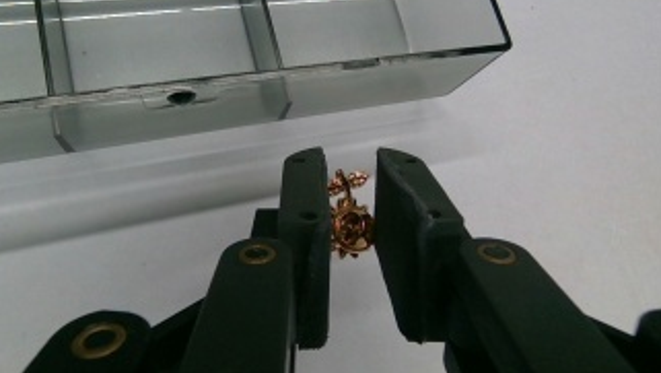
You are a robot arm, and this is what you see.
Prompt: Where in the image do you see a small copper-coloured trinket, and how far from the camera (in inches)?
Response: column 349, row 217, 4.1 inches

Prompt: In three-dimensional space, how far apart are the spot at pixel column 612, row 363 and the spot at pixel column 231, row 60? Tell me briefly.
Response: Best guess: 5.3 inches.

